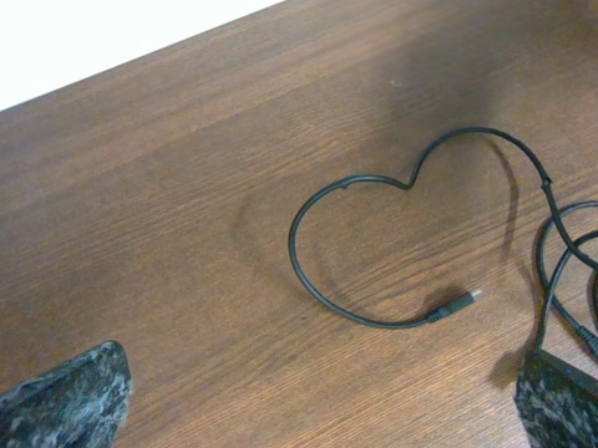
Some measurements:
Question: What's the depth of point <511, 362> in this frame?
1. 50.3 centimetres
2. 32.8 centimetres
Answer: 2. 32.8 centimetres

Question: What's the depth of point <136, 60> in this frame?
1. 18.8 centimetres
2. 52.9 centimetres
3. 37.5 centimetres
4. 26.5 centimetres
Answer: 2. 52.9 centimetres

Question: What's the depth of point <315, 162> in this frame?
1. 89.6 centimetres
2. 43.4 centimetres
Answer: 2. 43.4 centimetres

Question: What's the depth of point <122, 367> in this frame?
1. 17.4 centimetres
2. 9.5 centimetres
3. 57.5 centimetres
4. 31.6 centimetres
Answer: 2. 9.5 centimetres

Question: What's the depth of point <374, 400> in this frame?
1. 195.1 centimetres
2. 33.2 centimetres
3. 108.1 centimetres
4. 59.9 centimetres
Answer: 2. 33.2 centimetres

